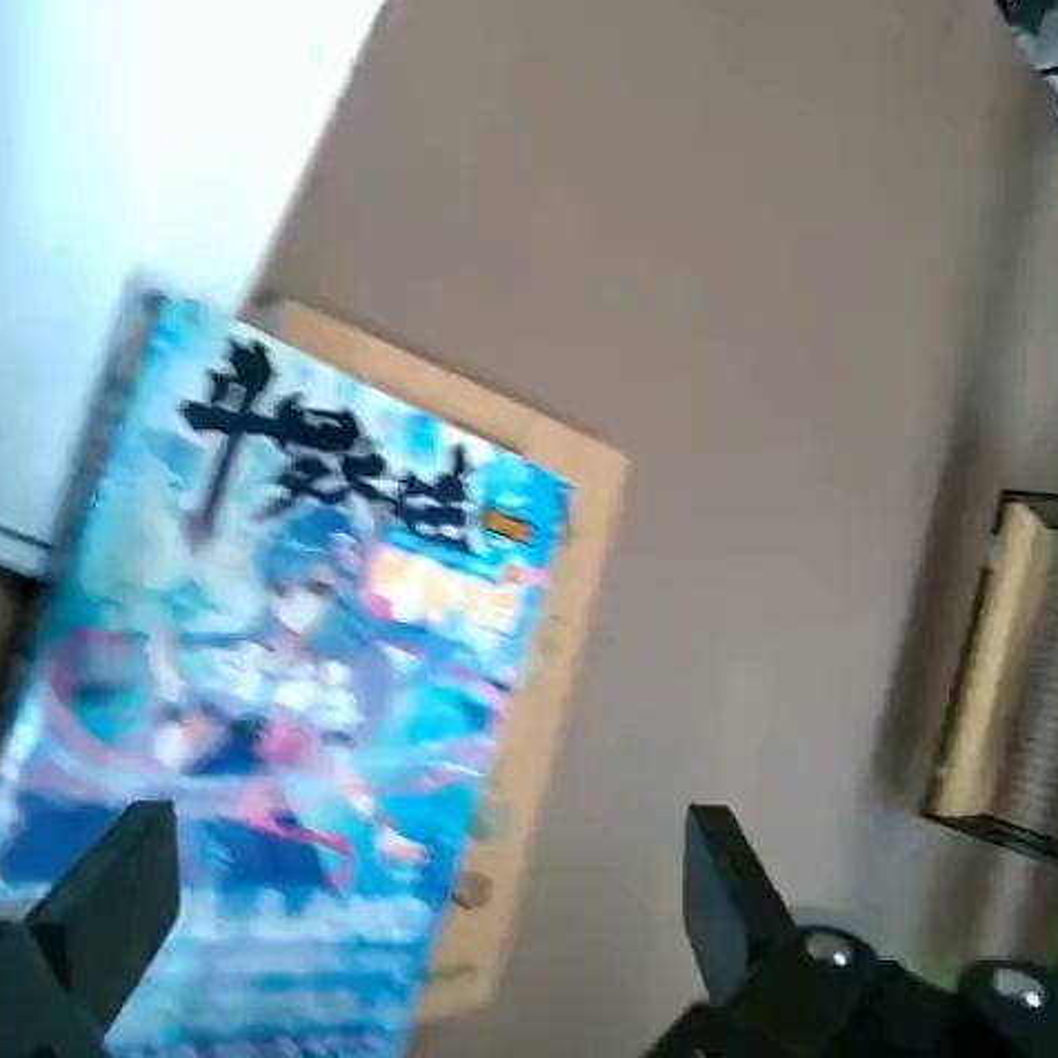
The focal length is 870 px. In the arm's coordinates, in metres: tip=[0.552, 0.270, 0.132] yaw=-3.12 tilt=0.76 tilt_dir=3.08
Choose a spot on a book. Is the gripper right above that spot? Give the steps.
Book: pixel (265, 714)
Where the gripper would land: (209, 685)
Error right in the picture ≈ 0.015 m
Error up in the picture ≈ -0.011 m
Picture right, in the arm's axes = (cos(yaw), sin(yaw)) = (cos(-3.12), sin(-3.12)) = (-1.000, -0.022)
Picture up, in the arm's axes = (-sin(yaw), cos(yaw)) = (0.022, -1.000)
Move = error right × picture right + error up × picture up = 0.015 × (-1.000, -0.022) + (-0.011) × (0.022, -1.000) = (-0.015, 0.011) m
New position = tip + move = (0.552, 0.270) + (-0.015, 0.011) = (0.537, 0.281) m
Distance to move = √((-0.015)² + 0.011²) = 0.019 m
Lined up (within 0.02 m)? 0.019 < 0.02, so yes
